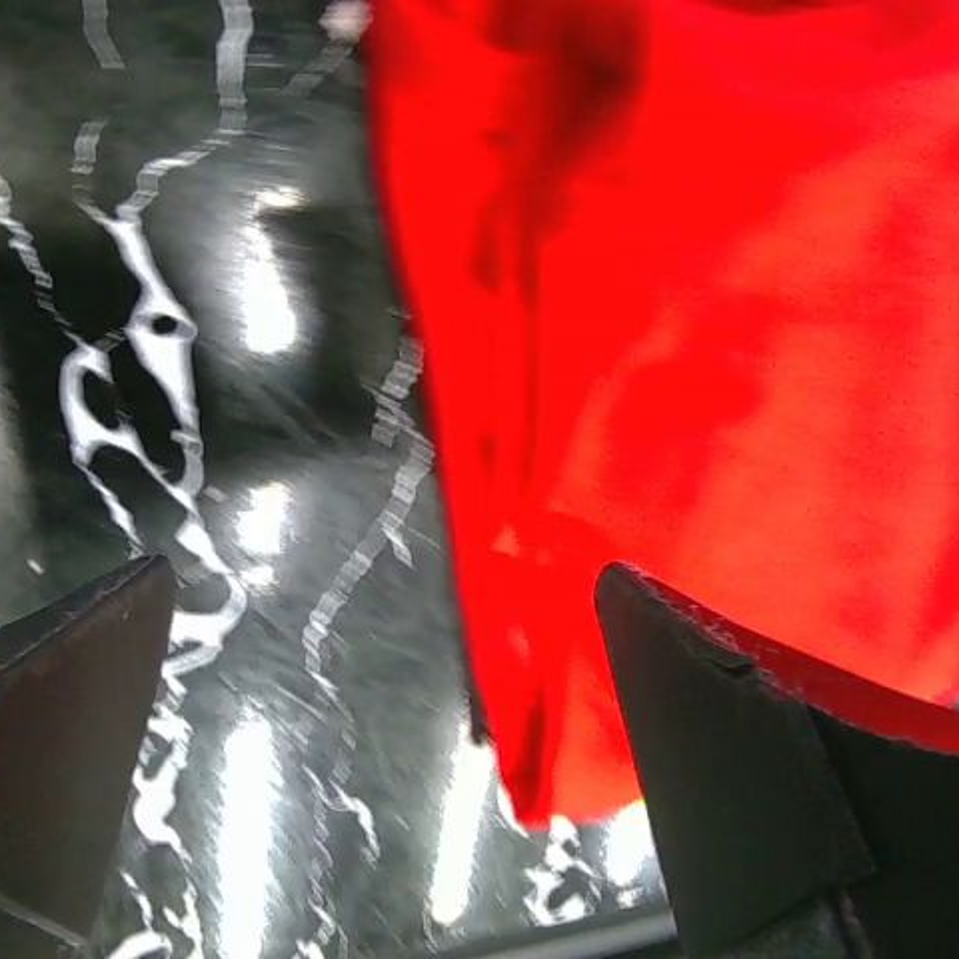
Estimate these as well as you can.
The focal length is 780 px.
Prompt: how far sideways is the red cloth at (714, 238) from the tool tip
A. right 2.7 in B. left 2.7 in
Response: A

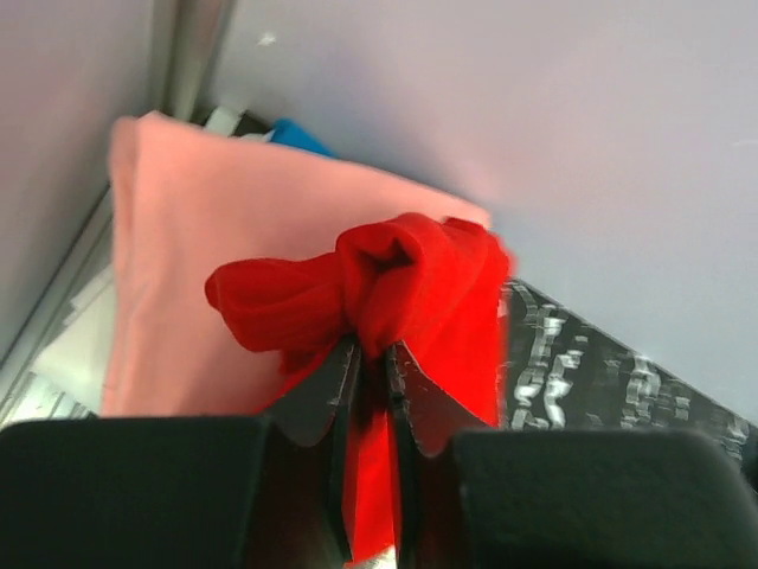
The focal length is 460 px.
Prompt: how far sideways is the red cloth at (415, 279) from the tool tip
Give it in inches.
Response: right 0.4 in

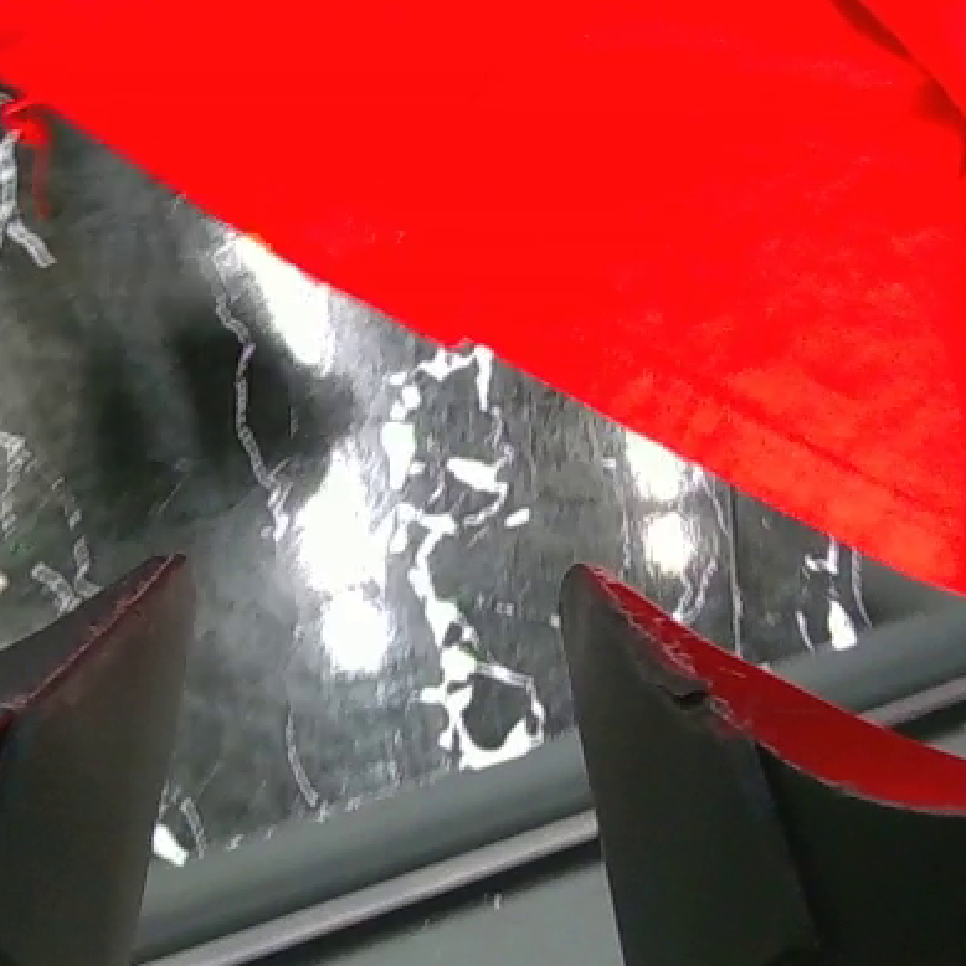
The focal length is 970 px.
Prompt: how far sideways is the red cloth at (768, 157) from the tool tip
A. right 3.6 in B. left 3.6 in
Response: A

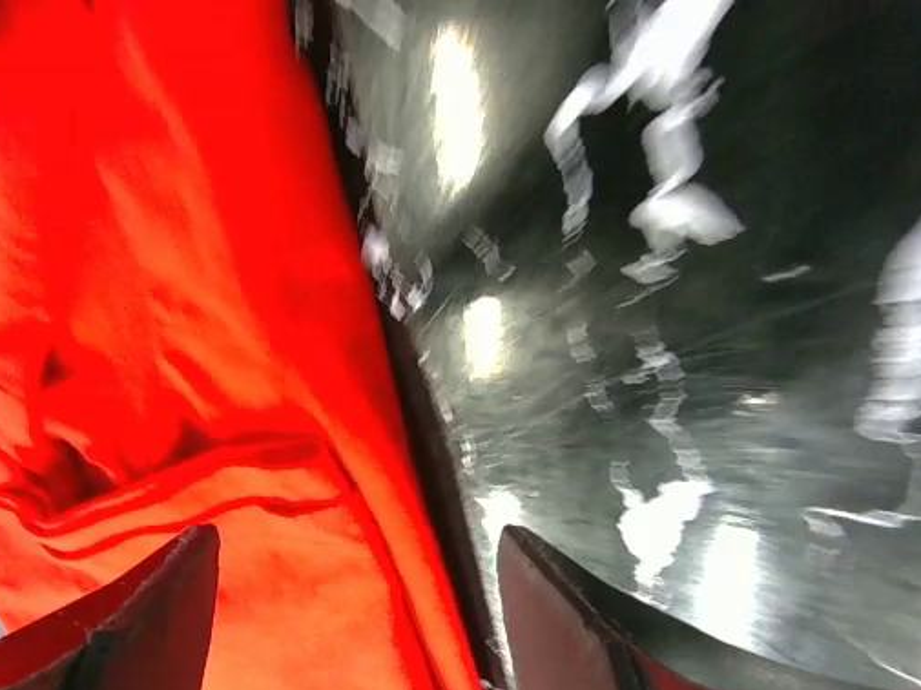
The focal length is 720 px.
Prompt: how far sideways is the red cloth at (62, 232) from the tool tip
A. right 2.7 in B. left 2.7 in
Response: B

